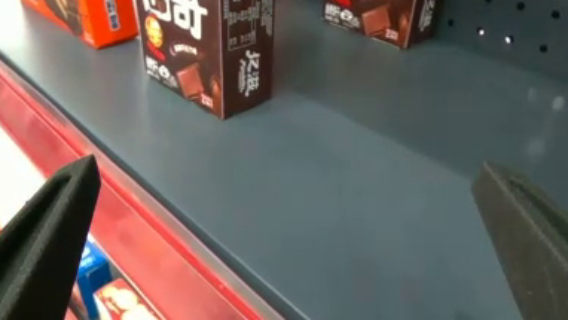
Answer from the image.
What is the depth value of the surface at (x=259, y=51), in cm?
approximately 31.9 cm

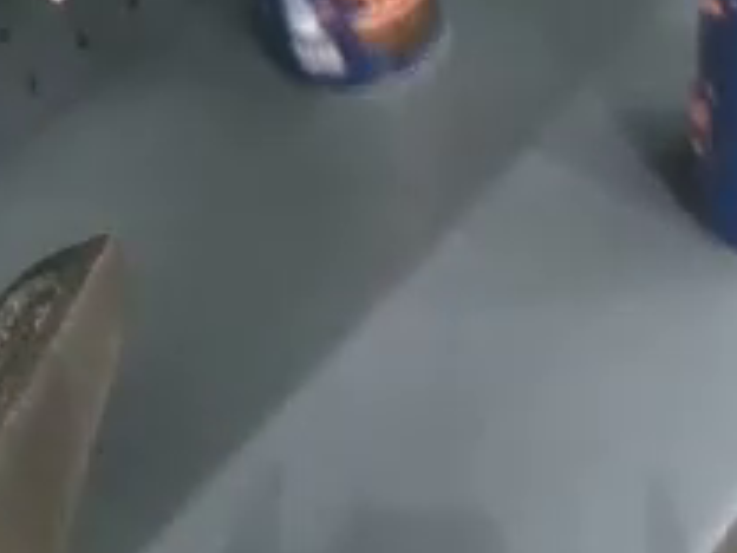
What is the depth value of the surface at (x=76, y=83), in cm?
approximately 44.2 cm

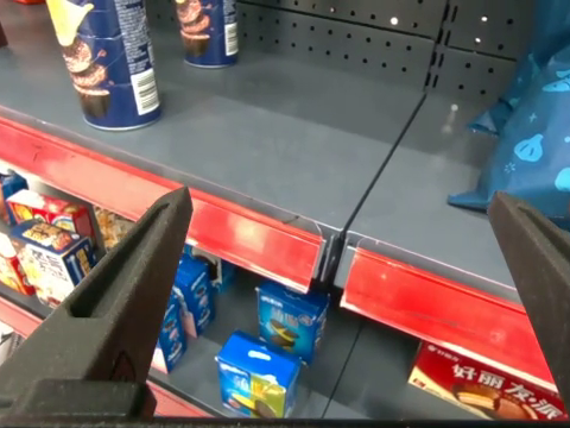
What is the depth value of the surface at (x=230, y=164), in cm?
approximately 31.0 cm

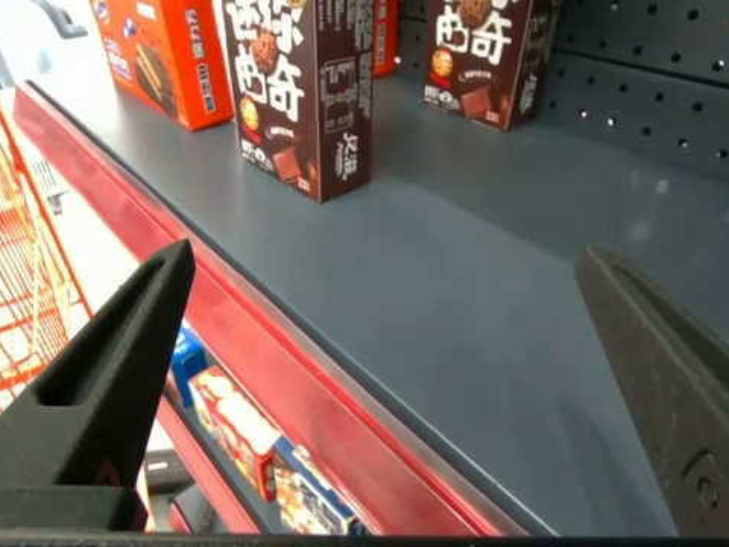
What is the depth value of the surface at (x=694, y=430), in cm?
approximately 8.2 cm

